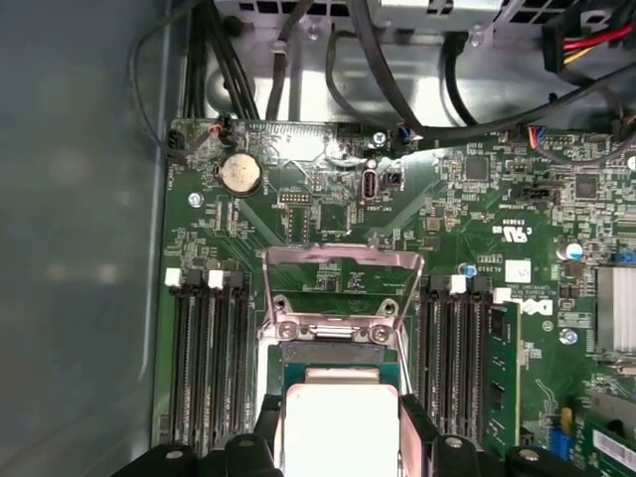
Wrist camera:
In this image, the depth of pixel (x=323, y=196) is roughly 8.1 inches.
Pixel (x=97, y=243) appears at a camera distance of 5.9 inches.
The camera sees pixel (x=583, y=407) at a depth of 7.8 inches.
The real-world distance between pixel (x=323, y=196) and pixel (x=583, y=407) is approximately 6.8 inches.
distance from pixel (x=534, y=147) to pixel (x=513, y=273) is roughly 2.5 inches
